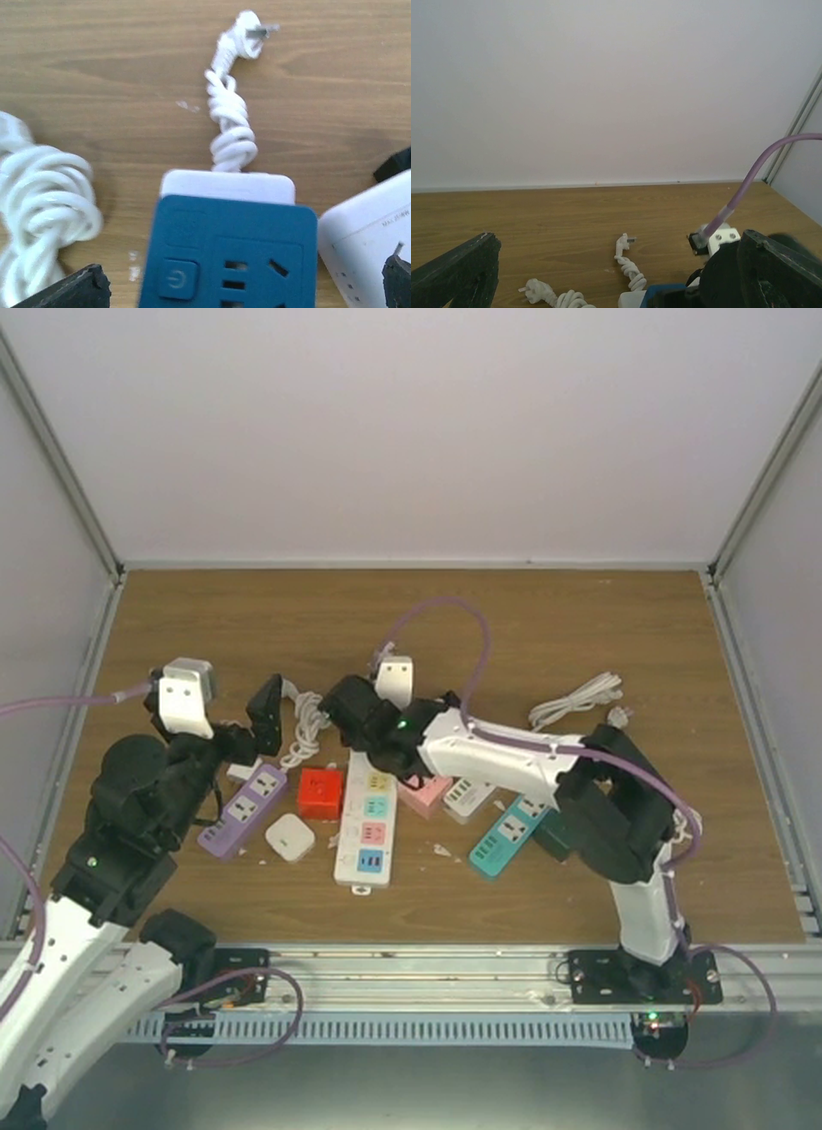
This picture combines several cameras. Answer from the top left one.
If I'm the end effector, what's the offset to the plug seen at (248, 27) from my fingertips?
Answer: For the jaws to reach the plug seen at (248, 27), they need to travel 2 mm to the right, 74 mm up and 177 mm forward.
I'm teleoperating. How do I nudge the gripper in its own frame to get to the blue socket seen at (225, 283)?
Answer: The hand-frame displacement from the fingertips to the blue socket seen at (225, 283) is 7 mm to the left, 5 mm down and 3 mm forward.
